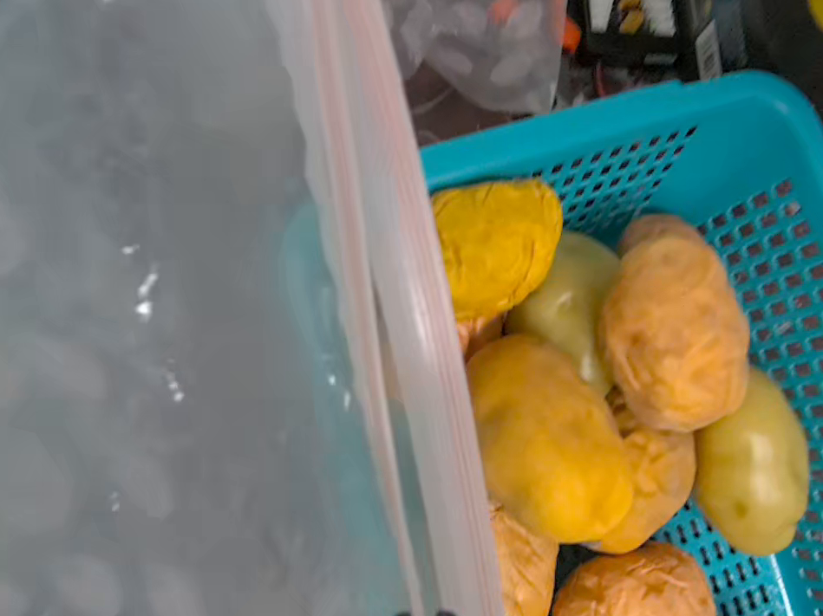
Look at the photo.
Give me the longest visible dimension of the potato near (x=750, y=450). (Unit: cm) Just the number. 8.8
